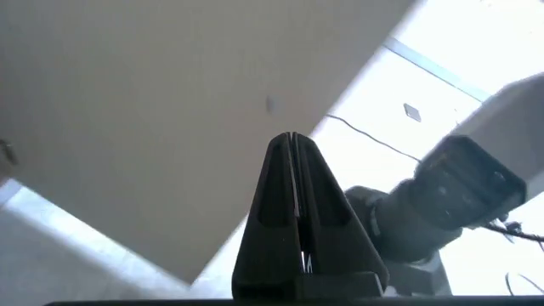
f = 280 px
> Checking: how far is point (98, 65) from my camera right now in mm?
321mm
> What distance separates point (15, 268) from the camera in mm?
530mm
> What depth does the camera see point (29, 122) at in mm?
408mm
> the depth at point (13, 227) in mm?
564mm
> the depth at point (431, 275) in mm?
319mm
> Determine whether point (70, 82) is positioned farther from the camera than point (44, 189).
no
